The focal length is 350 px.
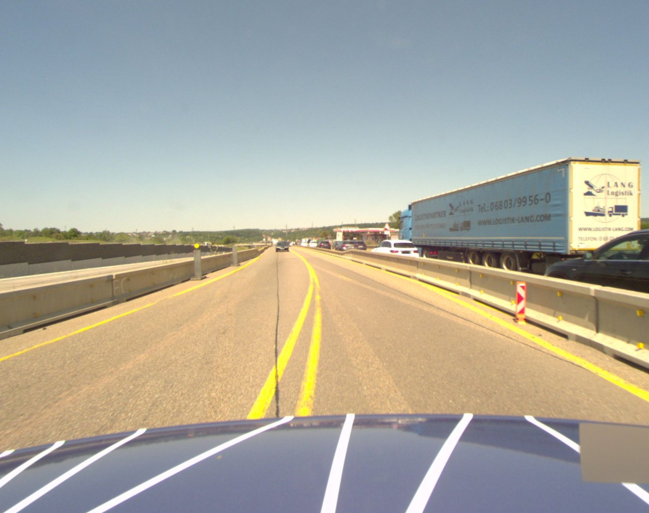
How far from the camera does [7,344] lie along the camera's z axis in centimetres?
651

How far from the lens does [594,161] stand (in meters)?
9.52

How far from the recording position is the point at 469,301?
808cm

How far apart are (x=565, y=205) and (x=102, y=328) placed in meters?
12.6

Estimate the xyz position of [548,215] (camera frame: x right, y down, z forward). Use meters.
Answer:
(7.46, -1.34, 10.90)

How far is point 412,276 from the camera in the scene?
12.6 m

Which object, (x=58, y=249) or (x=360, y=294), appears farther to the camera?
(x=58, y=249)

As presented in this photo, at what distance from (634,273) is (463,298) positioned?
12.8 ft

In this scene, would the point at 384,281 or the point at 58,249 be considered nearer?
the point at 384,281

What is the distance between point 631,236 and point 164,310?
13263mm

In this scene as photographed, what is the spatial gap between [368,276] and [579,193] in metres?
7.74

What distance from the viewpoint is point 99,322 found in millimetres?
8149

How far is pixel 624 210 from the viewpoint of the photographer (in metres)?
9.71

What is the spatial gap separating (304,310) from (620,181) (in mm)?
9999

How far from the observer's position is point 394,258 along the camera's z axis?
14.8 m

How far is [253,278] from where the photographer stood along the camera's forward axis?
15568mm

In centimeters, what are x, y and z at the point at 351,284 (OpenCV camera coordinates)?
(98, 97, 1199)

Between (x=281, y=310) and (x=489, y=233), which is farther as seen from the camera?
(x=489, y=233)

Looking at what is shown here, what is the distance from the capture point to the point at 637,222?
32.0 feet

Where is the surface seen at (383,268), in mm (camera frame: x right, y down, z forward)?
(2884, 558, 16282)

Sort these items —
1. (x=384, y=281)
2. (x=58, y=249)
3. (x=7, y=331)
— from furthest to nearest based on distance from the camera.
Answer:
(x=58, y=249) > (x=384, y=281) > (x=7, y=331)

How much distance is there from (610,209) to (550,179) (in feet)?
6.27

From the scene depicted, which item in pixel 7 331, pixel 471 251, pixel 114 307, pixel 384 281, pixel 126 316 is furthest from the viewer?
pixel 471 251
